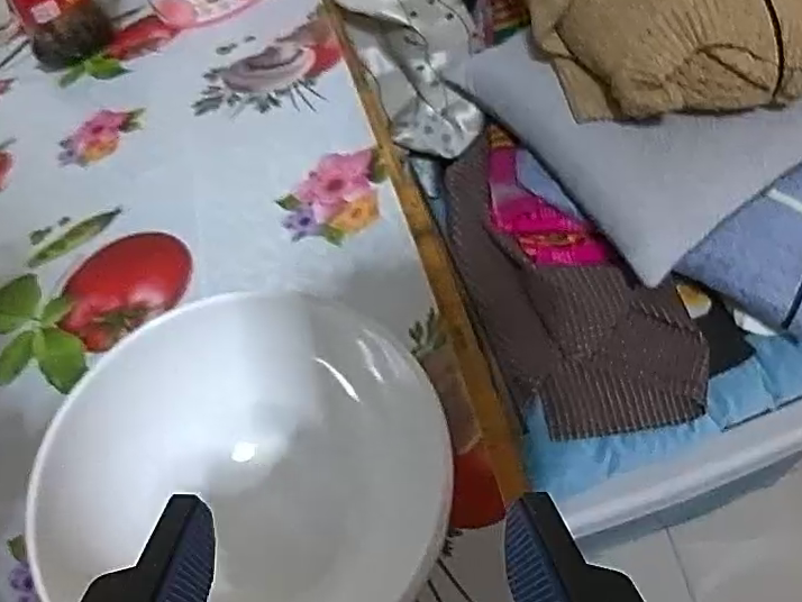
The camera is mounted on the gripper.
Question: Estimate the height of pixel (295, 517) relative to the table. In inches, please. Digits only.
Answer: 1.2

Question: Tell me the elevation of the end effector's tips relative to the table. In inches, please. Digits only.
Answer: 3.0

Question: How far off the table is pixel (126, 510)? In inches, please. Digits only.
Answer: 1.6

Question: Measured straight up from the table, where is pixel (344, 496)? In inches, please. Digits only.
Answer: 1.4

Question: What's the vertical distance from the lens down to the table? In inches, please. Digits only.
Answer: 7.8

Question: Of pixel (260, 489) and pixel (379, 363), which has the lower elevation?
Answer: pixel (260, 489)

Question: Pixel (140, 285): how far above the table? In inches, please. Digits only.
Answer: 0.0

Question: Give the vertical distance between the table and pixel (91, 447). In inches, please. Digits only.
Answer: 2.1

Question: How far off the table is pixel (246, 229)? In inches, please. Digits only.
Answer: 0.0

